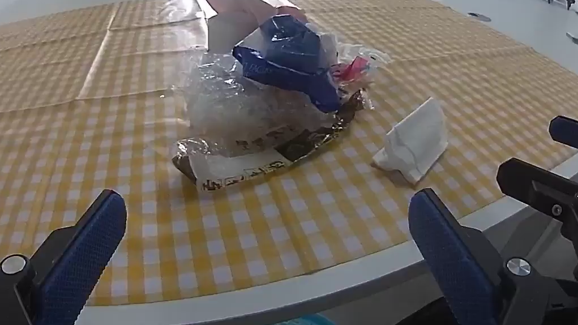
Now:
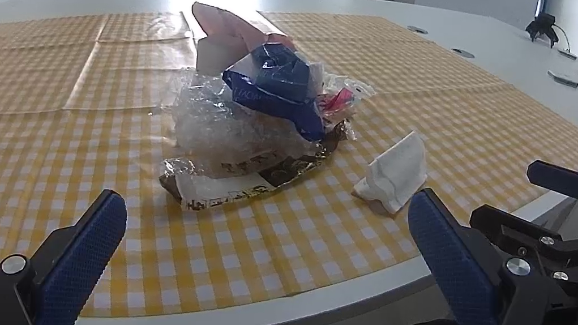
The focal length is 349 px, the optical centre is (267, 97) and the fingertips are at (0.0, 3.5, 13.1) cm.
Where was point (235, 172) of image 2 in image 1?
[251, 149]
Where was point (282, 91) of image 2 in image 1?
[292, 63]
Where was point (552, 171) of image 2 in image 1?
[576, 128]
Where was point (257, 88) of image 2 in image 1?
[268, 61]
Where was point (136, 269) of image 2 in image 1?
[152, 254]
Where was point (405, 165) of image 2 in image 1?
[424, 133]
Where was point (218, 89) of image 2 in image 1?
[229, 66]
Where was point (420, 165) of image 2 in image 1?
[440, 133]
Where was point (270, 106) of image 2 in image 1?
[282, 79]
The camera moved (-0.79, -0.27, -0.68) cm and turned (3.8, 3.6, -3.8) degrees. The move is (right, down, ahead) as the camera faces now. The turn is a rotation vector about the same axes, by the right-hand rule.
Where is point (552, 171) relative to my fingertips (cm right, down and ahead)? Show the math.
Same point in image 1: (576, 128)
Lens distortion: too large to triangulate
Estimated depth ~ 18.9 cm
Right of the camera ~ 21.1 cm
Down from the camera ~ 5.5 cm
From the fingertips = (right, down, depth) - fingertips = (21.1, 5.5, 18.9) - (0.0, 3.5, 13.1) = (21.1, 2.0, 5.8) cm
Between the fingers? no
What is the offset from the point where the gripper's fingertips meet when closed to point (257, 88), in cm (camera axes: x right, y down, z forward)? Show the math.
Same point in image 1: (268, 61)
Lens distortion: small
Without the rotation = (268, 61) rotated by (-3.8, -3.6, 3.8) degrees = (248, 84)
Shift in x = 248 - 257 = -9 px, too small to triangulate
Estimated depth ~ 29.3 cm
Right of the camera = (x - centre x) * depth / focal length = (257 - 267) * 29.3 / 349 = -0.8 cm
Down from the camera = (y - centre y) * depth / focal length = (88 - 97) * 29.3 / 349 = -0.8 cm
From the fingertips = (right, down, depth) - fingertips = (-0.8, -0.8, 29.3) - (0.0, 3.5, 13.1) = (-0.8, -4.3, 16.2) cm
Between the fingers? no
